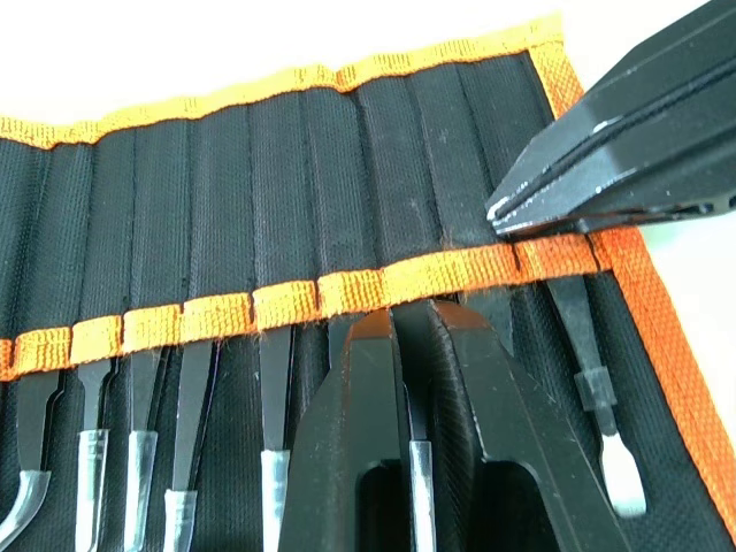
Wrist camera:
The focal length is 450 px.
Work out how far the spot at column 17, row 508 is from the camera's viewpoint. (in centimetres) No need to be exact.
Roughly 10 centimetres.

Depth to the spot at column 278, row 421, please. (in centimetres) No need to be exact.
Roughly 10 centimetres.

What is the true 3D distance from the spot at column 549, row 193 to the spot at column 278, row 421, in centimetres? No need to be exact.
Roughly 7 centimetres.

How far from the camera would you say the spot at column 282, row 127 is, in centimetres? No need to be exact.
Roughly 13 centimetres.

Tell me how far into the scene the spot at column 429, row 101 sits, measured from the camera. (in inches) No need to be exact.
Roughly 5 inches.

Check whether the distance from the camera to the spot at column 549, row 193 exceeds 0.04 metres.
Yes.

